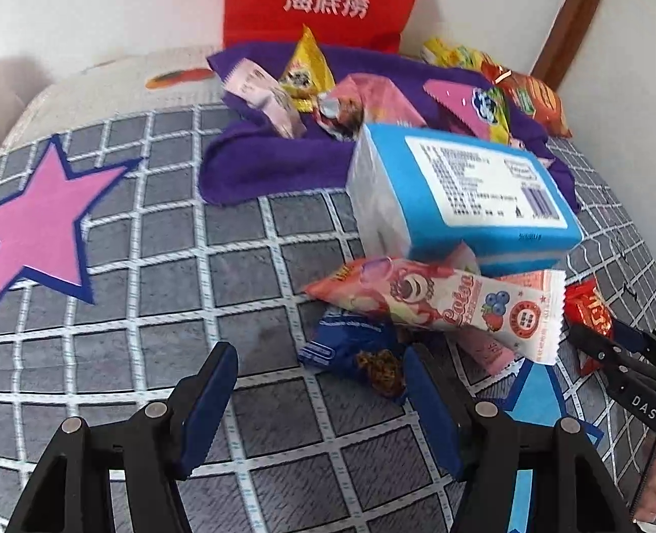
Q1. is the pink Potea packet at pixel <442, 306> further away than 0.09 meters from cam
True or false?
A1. True.

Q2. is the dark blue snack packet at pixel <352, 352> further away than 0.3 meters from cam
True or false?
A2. False.

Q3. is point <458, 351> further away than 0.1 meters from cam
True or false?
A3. True.

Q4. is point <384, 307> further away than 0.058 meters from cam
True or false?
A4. True.

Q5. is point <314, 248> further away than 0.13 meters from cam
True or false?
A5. True.

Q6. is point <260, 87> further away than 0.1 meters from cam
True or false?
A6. True.

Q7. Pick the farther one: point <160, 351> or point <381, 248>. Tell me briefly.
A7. I think point <381, 248>.

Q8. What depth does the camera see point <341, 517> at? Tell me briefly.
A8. About 0.103 meters.

